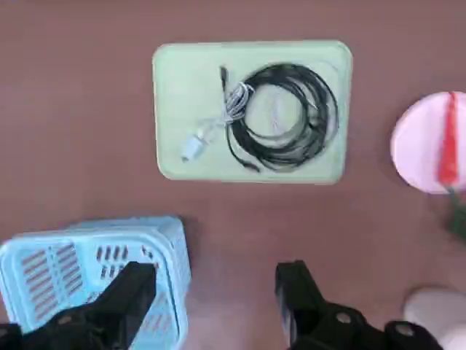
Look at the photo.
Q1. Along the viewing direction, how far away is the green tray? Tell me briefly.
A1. Roughly 0.571m.

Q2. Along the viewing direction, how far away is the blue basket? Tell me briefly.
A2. Roughly 0.670m.

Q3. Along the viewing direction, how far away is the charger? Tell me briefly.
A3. Roughly 0.585m.

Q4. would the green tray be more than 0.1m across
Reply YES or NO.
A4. YES

